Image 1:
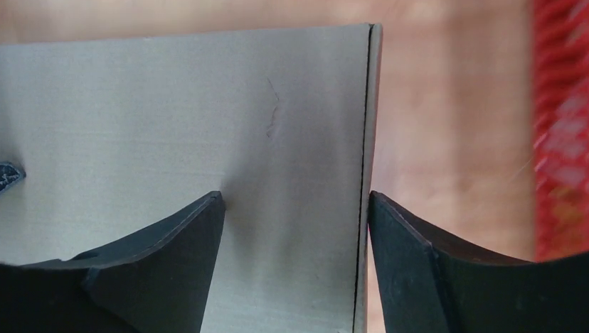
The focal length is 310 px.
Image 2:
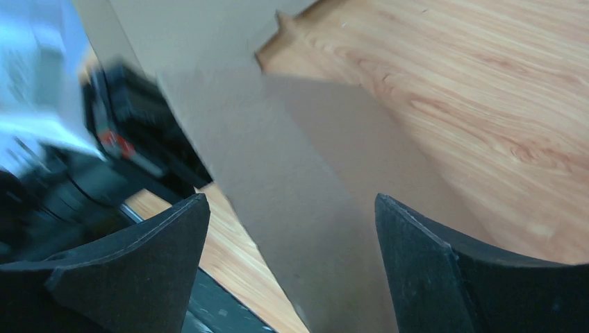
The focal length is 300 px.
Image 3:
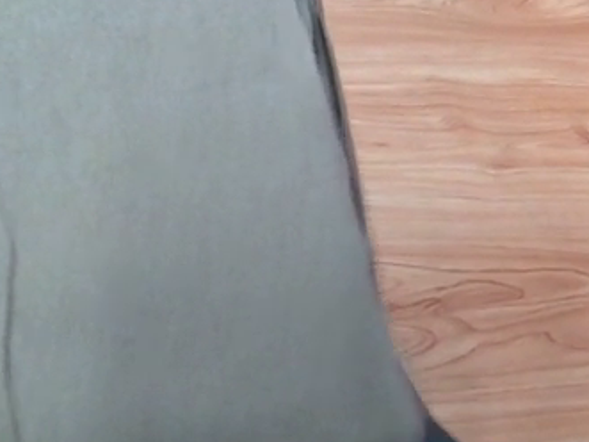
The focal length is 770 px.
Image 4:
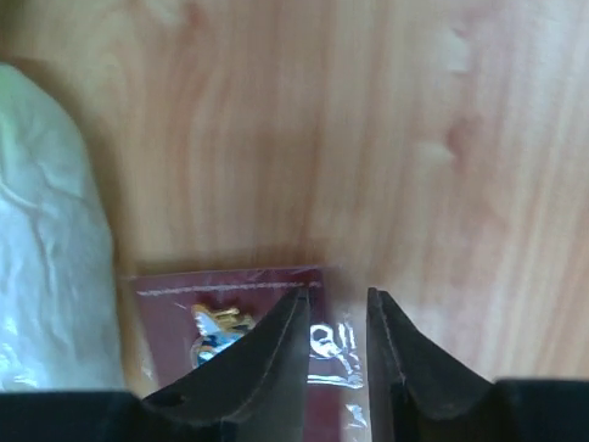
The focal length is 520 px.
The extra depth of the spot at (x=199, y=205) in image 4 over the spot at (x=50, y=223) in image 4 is 0.03 metres.
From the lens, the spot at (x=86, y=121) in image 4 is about 0.15 metres away.
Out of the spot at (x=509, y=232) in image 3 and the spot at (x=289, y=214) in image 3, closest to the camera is the spot at (x=289, y=214) in image 3.
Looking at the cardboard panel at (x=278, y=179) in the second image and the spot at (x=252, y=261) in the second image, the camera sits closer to the cardboard panel at (x=278, y=179) in the second image.
